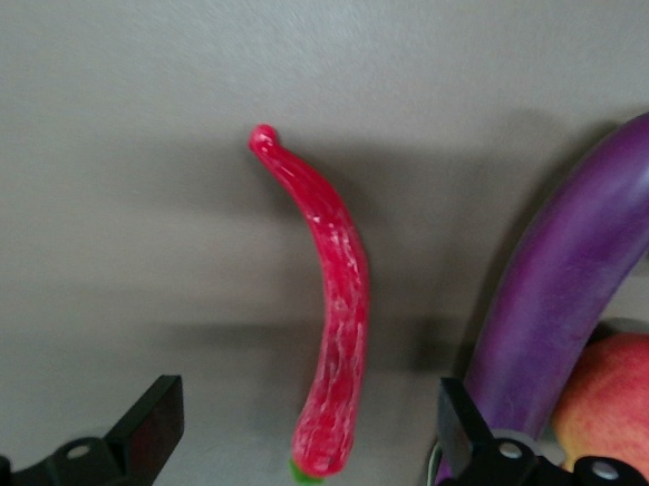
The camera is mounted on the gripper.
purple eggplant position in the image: (569, 295)
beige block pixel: not visible
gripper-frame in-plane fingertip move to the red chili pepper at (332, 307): right: 8 millimetres, up: 24 millimetres
